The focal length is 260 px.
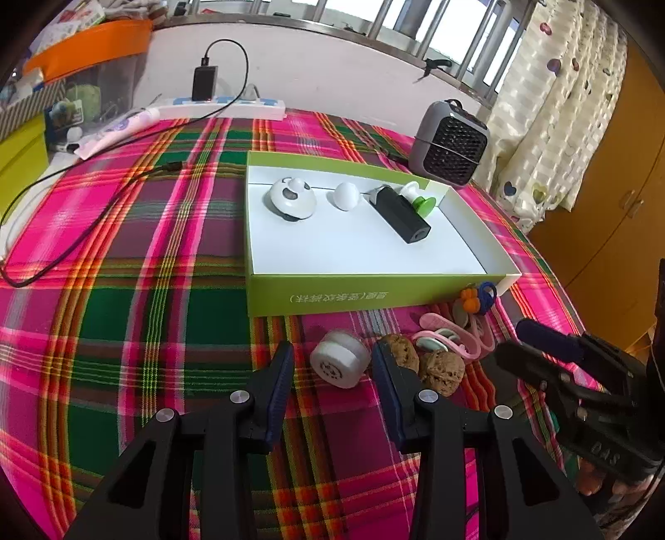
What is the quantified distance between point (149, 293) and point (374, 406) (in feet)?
0.484

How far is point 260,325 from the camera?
0.139 metres

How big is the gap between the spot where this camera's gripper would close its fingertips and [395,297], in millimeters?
56

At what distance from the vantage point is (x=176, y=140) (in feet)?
0.827

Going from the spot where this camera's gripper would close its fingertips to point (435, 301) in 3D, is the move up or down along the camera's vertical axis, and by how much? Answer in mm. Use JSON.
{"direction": "up", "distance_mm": 20}

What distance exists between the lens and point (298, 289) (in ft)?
0.418

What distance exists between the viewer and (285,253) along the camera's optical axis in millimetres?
177

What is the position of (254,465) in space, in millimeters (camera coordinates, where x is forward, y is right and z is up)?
(91, -36, -84)

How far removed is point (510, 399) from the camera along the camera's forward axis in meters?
0.149

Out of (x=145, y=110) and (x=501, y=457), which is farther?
(x=145, y=110)

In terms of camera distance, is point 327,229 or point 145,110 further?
point 145,110

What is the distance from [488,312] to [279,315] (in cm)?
18.8

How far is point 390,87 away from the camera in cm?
49.0

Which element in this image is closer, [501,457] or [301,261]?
[501,457]

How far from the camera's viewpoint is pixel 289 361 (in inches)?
4.07

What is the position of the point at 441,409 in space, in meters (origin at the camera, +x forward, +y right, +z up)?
(0.068, 0.034, -0.040)

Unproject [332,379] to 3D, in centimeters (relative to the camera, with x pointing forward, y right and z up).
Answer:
(11.8, 0.0, -4.7)

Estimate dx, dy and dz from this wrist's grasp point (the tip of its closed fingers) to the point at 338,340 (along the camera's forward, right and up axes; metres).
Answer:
(-0.019, 0.003, 0.009)

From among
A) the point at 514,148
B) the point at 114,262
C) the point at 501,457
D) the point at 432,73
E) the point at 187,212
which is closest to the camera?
the point at 501,457

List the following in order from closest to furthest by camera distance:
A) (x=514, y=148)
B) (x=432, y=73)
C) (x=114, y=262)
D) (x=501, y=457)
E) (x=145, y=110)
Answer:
(x=501, y=457)
(x=114, y=262)
(x=145, y=110)
(x=432, y=73)
(x=514, y=148)

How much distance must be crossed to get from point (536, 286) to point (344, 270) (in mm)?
294

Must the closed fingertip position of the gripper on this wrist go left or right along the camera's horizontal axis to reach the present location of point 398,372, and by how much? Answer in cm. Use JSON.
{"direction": "right", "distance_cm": 2.5}

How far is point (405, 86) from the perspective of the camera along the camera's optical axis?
0.491m

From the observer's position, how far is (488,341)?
0.162 metres

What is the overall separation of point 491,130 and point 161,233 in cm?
83.7

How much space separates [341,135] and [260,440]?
1.508 feet

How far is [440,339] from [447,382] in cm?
3.3
